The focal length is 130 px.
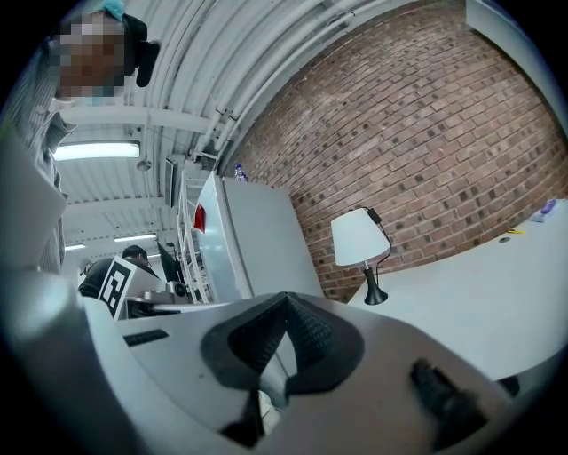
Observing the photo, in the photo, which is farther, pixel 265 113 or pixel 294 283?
pixel 265 113

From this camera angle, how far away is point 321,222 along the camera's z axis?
0.933 m

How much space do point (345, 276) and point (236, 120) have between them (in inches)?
73.64

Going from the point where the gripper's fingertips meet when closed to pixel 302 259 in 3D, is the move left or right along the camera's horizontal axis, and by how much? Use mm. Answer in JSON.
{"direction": "right", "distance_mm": 113}

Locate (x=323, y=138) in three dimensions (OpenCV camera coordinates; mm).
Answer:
(271, -644, 850)

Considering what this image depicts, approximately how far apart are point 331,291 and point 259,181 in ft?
4.042

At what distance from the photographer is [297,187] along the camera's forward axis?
104.6 cm

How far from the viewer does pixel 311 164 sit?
94.5 cm

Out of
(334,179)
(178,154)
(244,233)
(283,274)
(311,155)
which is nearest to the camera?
(244,233)

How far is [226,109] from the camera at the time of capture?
45.77 inches

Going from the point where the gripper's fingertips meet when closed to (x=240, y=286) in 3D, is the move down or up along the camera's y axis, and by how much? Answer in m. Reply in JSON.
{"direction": "down", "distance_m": 0.193}

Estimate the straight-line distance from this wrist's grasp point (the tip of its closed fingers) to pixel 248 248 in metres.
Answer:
0.541

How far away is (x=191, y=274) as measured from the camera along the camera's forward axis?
5.363 feet

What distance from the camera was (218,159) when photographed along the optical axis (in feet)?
5.687

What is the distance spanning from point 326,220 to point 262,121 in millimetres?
1340

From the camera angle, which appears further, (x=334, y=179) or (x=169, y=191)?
(x=169, y=191)

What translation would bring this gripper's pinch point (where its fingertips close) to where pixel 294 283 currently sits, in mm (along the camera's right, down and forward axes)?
(54, 269, 628)

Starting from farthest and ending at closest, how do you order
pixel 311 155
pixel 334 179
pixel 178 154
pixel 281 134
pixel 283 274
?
pixel 178 154 → pixel 281 134 → pixel 311 155 → pixel 334 179 → pixel 283 274

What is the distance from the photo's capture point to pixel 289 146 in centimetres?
106.1

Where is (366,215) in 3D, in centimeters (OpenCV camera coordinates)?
(29.6, -4.4, 45.4)

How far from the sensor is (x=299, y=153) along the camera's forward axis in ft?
3.291

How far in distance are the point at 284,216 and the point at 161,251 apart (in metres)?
1.974

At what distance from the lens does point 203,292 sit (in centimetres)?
85.3

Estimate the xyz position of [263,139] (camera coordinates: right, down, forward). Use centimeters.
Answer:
(-24.5, -94.3, 129.3)

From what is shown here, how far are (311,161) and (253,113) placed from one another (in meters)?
1.175

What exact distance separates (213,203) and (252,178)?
962 millimetres

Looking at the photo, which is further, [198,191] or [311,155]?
[198,191]
